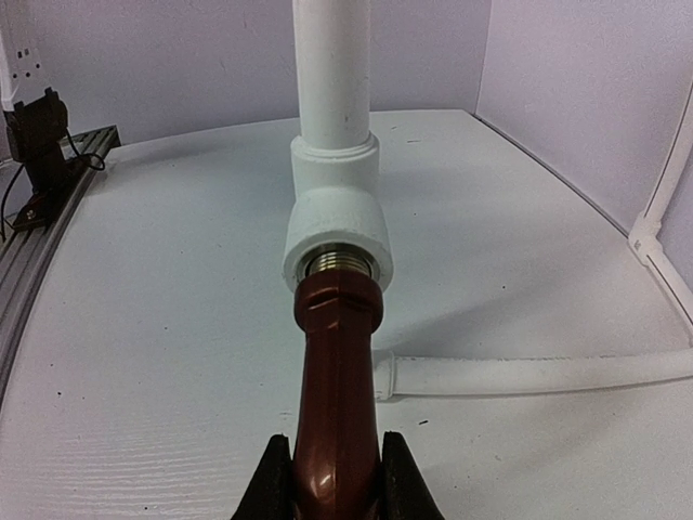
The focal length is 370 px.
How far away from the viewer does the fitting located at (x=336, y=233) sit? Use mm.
Approx. 121 mm

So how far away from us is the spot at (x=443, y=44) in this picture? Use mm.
Approx. 638 mm

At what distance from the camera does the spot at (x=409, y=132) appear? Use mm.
Approx. 604 mm

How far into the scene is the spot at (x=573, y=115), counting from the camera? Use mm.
Approx. 485 mm

